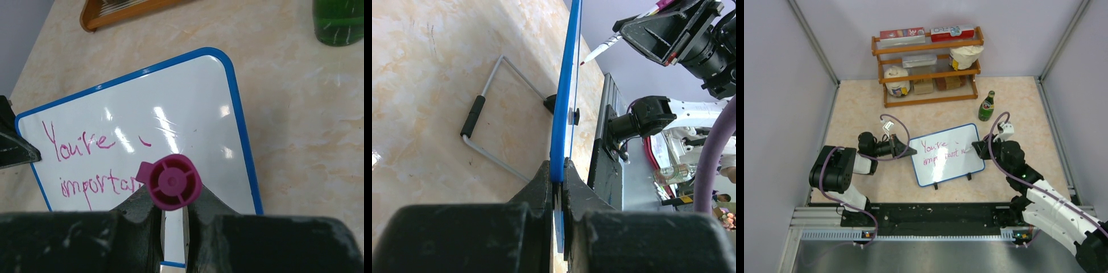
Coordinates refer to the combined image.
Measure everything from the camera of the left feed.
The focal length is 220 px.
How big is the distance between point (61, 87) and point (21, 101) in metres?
0.166

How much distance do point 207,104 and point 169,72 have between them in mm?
42

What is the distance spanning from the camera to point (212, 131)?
186mm

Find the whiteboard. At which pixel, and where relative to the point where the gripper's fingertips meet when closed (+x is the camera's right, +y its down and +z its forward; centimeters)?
(193, 96), offset (1.3, -5.4, 3.5)

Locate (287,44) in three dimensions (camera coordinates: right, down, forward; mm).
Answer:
(143, -129, 302)

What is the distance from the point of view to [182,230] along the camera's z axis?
0.760ft

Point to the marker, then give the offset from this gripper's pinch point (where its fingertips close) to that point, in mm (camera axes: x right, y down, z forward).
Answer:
(173,182), offset (1, -5, -74)

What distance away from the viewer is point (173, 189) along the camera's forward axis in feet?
0.243

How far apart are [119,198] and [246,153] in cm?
15.7

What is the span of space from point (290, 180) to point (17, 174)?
0.558 m

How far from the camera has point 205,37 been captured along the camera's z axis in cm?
37.3

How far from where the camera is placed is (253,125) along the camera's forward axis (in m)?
0.288

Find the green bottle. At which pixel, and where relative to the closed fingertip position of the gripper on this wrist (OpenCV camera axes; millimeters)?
(339,23), offset (175, -145, 91)

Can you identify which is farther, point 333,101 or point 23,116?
point 23,116

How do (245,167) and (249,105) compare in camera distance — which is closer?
(245,167)

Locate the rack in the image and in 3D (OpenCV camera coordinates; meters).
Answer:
[109,12], at (-0.174, -0.299, 0.525)

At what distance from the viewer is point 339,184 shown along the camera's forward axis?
0.227 metres

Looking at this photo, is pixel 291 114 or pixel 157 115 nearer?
pixel 157 115

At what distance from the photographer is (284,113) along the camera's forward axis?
0.275 metres

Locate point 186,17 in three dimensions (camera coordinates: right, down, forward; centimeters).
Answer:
(0.9, -22.3, 40.8)

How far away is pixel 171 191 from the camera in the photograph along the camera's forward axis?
0.074 m
